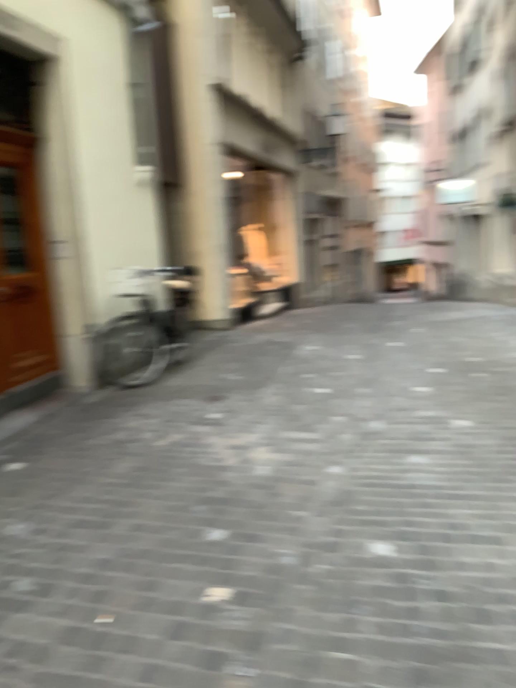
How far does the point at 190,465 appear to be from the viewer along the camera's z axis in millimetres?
3564

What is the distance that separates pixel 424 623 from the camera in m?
2.06

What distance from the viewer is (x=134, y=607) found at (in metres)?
2.23

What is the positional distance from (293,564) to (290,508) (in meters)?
0.50

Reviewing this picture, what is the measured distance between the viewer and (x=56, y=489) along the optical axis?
327cm

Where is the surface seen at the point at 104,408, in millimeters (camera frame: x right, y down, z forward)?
(-1268, 547, 4770)

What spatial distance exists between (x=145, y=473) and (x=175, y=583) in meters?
1.16

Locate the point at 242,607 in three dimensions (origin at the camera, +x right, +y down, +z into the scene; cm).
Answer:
(-7, 101, 221)

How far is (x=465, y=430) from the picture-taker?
154 inches

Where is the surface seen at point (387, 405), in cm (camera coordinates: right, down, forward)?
(101, 50, 456)

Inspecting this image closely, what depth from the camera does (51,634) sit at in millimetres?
2094

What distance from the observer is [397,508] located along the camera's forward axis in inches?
114

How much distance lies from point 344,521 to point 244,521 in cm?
48

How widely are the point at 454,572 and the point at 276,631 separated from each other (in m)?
0.78

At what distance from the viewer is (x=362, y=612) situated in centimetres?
214

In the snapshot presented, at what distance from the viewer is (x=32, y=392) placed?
16.3 feet

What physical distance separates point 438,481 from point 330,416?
132 cm
